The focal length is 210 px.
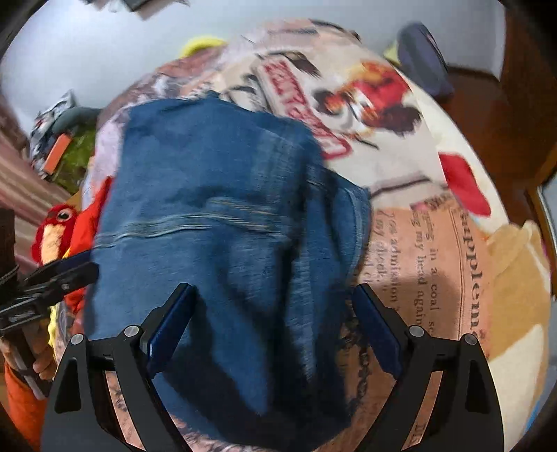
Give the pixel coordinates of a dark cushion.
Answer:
(422, 56)

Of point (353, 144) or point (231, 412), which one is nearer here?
point (231, 412)

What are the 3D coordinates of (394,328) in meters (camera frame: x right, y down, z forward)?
(0.049, 0.039, 0.068)

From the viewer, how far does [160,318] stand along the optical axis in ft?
0.247

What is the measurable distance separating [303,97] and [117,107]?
479 mm

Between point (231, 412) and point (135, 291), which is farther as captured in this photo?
point (135, 291)

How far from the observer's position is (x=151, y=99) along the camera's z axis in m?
0.386

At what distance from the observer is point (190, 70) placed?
403 millimetres

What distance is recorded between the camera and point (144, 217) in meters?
0.142

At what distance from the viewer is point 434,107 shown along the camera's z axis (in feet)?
0.761

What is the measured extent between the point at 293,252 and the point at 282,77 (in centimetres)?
29.5

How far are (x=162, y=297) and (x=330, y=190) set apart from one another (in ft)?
0.436

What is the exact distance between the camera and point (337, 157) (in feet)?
0.619

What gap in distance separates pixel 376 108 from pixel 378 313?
292mm

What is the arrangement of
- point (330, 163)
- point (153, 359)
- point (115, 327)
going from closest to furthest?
point (153, 359), point (115, 327), point (330, 163)

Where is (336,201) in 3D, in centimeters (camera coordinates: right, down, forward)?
(4.7, -2.2, 14.9)

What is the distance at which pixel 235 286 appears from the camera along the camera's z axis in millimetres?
110

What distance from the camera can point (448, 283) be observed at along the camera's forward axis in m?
0.116

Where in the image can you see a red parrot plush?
(59,229)
